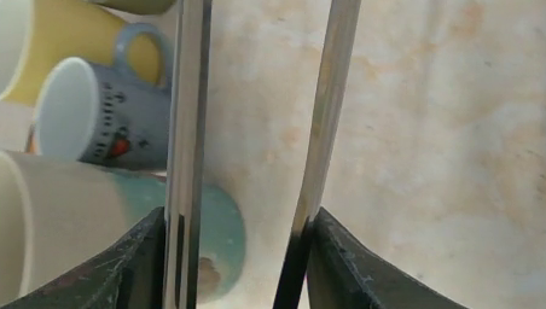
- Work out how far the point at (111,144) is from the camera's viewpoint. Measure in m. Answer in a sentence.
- The point at (111,144) appears at a camera distance of 0.285 m.
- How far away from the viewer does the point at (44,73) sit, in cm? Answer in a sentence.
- From the lens, the point at (44,73) is about 30.9 cm away.
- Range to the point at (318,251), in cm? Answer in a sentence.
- The point at (318,251) appears at a camera distance of 11.9 cm.
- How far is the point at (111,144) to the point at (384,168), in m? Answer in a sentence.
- The estimated distance from the point at (384,168) to the point at (111,144) is 0.146 m.
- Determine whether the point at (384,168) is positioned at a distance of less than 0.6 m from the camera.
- yes
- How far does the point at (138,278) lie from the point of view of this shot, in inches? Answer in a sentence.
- In camera coordinates, the point at (138,278) has a depth of 3.8 in.
